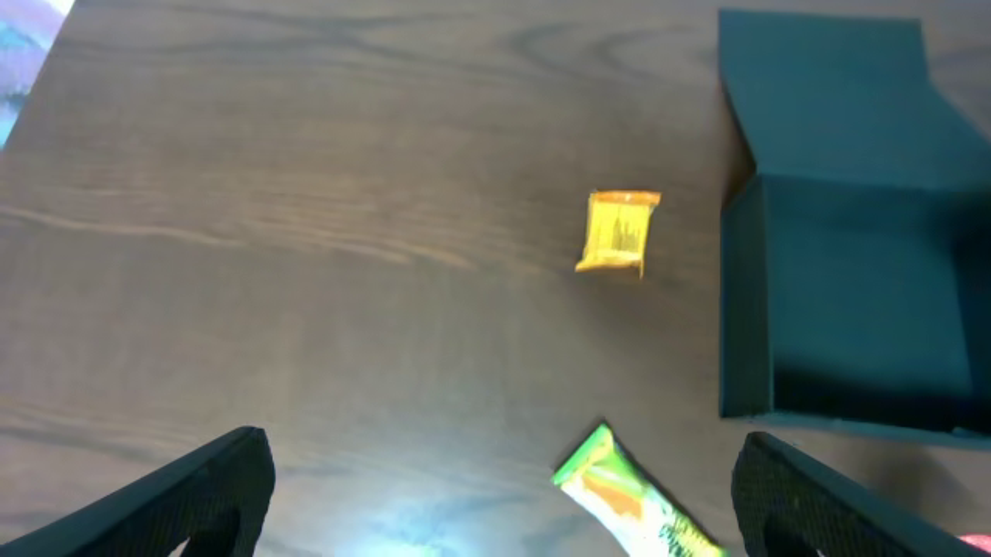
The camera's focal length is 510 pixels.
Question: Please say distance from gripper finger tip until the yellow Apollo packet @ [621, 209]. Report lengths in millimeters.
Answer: 368 mm

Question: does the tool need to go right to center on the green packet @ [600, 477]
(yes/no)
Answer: yes

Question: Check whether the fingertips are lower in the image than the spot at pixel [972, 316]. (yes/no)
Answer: yes

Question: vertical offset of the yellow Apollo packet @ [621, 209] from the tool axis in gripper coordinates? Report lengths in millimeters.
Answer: down: 65 mm

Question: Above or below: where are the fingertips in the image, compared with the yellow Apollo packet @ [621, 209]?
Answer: below

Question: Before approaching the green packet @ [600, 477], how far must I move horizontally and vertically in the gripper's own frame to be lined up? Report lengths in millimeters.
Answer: right: 76 mm; down: 226 mm

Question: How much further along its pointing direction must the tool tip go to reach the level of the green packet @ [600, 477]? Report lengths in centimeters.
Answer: 20.1 cm

